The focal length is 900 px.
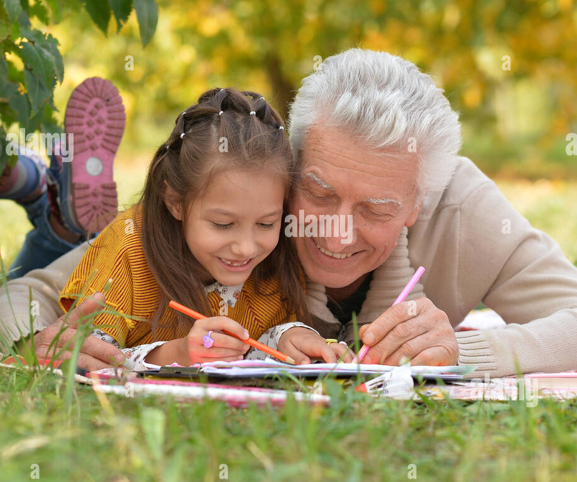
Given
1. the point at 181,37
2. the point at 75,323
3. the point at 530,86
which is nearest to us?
the point at 75,323

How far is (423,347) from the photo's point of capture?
94.4 inches

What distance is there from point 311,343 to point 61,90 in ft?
31.2

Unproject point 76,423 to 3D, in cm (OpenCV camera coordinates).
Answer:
(-42, 36, 178)

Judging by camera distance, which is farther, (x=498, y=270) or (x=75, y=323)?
(x=498, y=270)

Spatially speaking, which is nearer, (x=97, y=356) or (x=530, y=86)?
(x=97, y=356)

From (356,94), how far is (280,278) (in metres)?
0.64

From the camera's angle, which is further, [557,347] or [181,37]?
[181,37]

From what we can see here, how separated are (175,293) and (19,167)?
1203 mm

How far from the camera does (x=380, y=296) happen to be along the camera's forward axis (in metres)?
3.01

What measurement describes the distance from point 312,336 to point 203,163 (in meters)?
0.62

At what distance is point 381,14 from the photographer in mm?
9922

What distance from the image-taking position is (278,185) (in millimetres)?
2683

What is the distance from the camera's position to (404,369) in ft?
7.12

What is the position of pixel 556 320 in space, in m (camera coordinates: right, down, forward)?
(0.82, 0.24, 2.72)

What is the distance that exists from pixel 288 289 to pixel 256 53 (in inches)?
324

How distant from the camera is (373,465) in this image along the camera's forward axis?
1630 millimetres

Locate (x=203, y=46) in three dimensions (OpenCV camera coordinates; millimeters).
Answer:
(-994, -2271, 10580)

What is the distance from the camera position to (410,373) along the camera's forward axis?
2.16 m

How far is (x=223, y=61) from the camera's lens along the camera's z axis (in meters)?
10.7

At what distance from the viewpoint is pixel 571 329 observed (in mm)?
2695

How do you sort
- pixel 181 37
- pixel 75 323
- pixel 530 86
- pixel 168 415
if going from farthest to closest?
pixel 530 86 > pixel 181 37 > pixel 75 323 > pixel 168 415

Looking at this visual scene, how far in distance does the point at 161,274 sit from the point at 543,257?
1.29 meters
